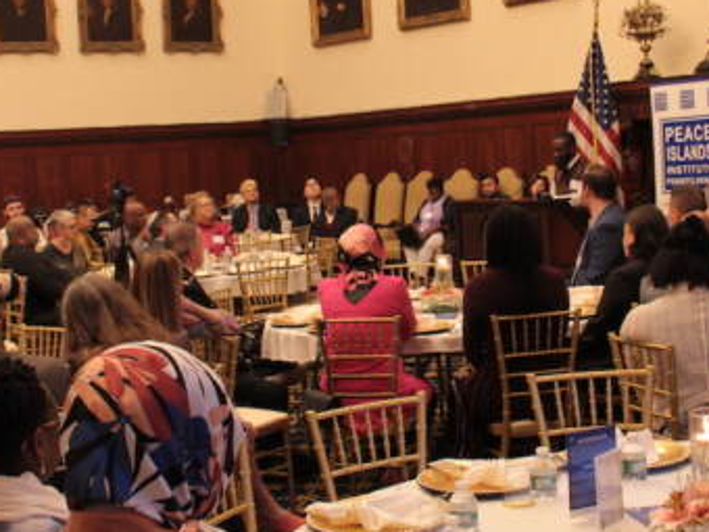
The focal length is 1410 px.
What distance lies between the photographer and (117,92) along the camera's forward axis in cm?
1891

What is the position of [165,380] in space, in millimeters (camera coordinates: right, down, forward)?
(-308, 187, 2326)

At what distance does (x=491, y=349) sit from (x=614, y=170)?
6.93 meters

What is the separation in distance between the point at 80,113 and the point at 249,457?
1499 centimetres

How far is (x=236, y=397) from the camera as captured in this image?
26.5 feet

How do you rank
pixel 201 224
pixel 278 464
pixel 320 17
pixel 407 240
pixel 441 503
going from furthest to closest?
pixel 320 17, pixel 407 240, pixel 201 224, pixel 278 464, pixel 441 503

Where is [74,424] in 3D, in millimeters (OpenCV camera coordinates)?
(-457, 258, 2327)

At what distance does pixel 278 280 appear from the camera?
10709 mm

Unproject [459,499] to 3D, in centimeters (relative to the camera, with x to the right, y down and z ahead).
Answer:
(28, 61, 373)

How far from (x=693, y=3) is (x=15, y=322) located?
7620 millimetres

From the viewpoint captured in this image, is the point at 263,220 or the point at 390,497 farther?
the point at 263,220

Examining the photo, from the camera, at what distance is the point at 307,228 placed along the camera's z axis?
15621mm

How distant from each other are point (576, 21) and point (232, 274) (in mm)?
6137

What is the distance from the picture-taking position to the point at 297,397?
29.5 feet

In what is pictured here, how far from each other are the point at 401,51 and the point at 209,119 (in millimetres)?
3156

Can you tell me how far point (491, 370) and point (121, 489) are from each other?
479 cm

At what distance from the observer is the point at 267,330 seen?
8.39 m

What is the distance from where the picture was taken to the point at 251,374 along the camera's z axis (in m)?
8.50

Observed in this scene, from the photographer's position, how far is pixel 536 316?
694 cm

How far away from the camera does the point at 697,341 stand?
563 centimetres

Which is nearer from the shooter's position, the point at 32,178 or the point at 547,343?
the point at 547,343

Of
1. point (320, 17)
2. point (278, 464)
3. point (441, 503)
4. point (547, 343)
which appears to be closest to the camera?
point (441, 503)

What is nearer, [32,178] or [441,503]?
[441,503]
